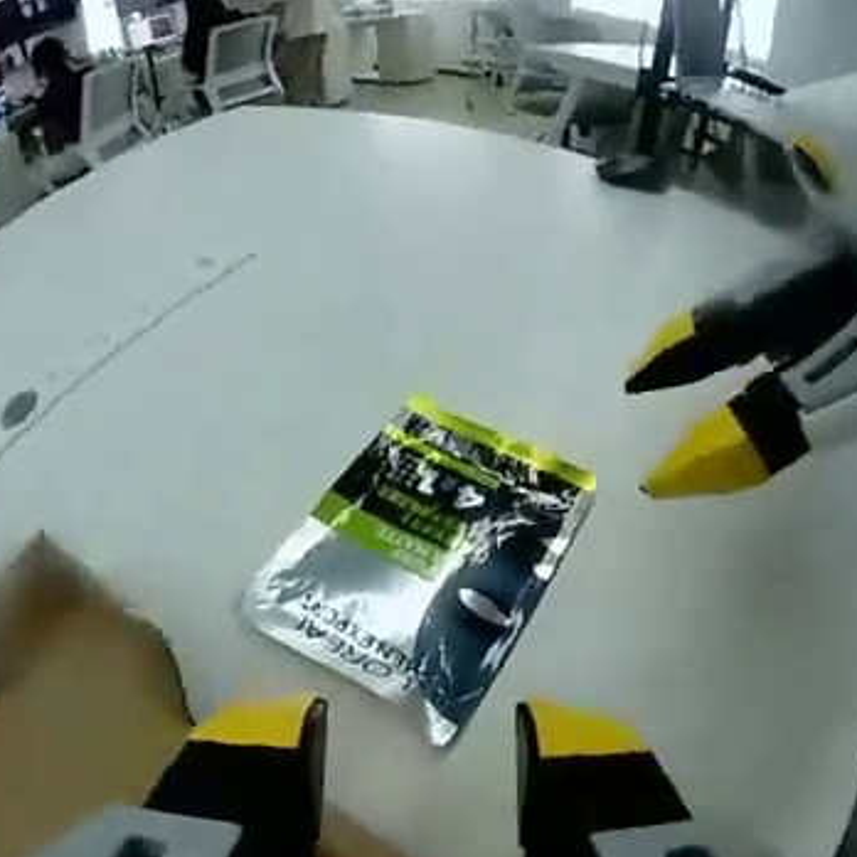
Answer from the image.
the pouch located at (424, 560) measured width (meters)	0.121
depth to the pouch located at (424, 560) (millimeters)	242
